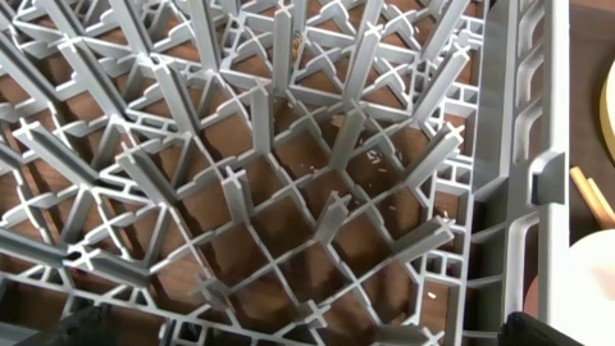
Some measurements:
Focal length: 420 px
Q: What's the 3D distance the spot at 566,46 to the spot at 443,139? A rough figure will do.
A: 4 inches
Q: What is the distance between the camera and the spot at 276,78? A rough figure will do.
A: 12 inches
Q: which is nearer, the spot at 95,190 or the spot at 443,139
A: the spot at 443,139
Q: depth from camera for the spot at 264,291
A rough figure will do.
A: 11 inches
